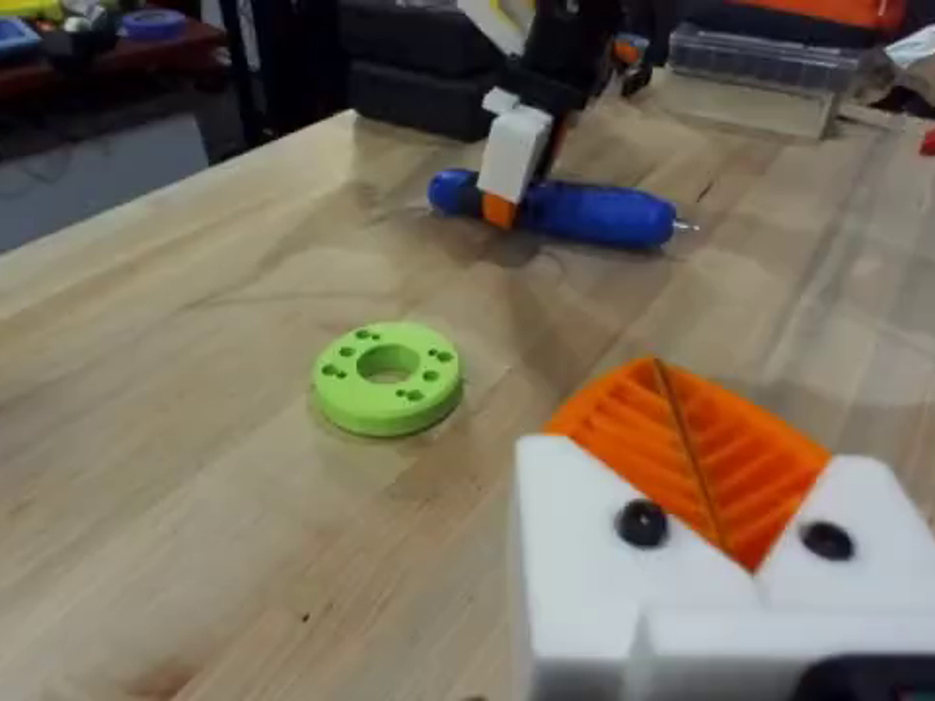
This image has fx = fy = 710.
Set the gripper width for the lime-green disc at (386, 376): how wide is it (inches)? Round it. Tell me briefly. The breadth of the lime-green disc at (386, 376) is about 3 inches.
